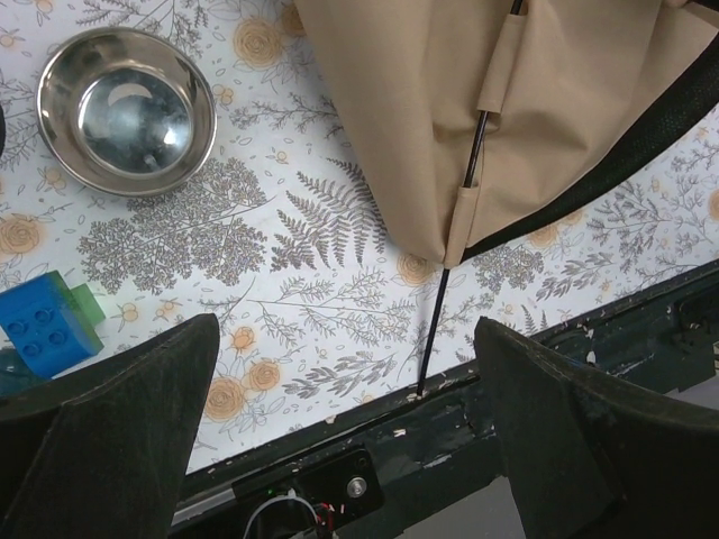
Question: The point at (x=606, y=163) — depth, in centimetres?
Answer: Roughly 43.2 cm from the viewpoint.

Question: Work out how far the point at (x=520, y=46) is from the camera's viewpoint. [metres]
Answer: It's roughly 0.323 m from the lens.

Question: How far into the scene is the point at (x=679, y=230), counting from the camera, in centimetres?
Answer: The camera is 51.4 cm from the point at (x=679, y=230).

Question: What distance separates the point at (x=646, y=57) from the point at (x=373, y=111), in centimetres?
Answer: ~29.5 cm

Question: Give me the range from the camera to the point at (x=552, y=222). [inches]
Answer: The camera is 17.2 in from the point at (x=552, y=222).

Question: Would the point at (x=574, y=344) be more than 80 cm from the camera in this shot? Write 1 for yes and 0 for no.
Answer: 0

